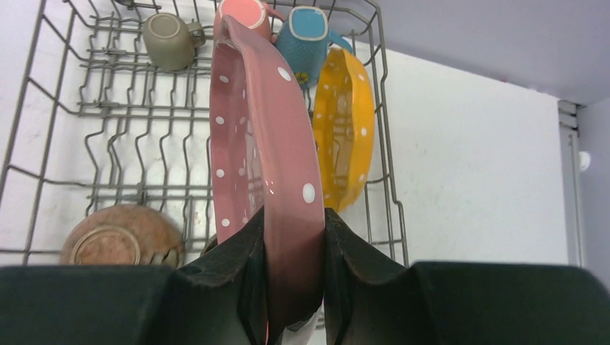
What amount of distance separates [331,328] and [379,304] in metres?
0.053

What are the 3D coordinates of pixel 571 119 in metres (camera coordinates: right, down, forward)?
(0.518, -0.101, 0.595)

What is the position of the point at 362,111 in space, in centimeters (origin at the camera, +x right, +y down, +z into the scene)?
(5.5, -5.6, 28.8)

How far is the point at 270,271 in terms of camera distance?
10.2 centimetres

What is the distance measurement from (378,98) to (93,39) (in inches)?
17.29

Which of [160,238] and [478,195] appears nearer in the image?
[160,238]

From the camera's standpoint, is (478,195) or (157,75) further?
(478,195)

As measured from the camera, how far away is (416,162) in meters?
0.498

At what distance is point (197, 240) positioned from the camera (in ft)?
1.350

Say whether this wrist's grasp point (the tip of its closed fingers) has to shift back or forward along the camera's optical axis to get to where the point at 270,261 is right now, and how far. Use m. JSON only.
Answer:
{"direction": "back", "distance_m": 0.048}

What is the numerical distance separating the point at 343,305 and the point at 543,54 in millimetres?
613

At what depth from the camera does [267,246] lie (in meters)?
0.102

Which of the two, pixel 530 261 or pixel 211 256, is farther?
pixel 530 261

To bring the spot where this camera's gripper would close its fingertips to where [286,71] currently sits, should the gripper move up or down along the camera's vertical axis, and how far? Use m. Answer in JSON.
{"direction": "up", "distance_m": 0.058}

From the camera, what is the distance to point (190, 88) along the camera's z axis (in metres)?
0.464

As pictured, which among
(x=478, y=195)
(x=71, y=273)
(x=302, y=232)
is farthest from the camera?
(x=478, y=195)

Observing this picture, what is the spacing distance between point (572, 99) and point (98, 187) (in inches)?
32.33

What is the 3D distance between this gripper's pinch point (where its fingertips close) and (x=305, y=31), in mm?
310

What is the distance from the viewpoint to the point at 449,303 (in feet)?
0.102

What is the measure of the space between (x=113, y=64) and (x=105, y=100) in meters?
0.061

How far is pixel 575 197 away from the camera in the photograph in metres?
0.552

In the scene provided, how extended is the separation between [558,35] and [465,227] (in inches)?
12.50

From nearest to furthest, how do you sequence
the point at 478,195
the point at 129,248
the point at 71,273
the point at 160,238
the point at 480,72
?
the point at 71,273 → the point at 129,248 → the point at 160,238 → the point at 478,195 → the point at 480,72

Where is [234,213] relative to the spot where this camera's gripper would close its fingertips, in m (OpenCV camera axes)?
(-0.049, 0.013, 0.088)

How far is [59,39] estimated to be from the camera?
45.0 centimetres

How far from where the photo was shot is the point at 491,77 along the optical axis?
0.568 metres

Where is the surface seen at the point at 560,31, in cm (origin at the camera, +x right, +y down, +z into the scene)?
(37.9, -20.6, 45.3)
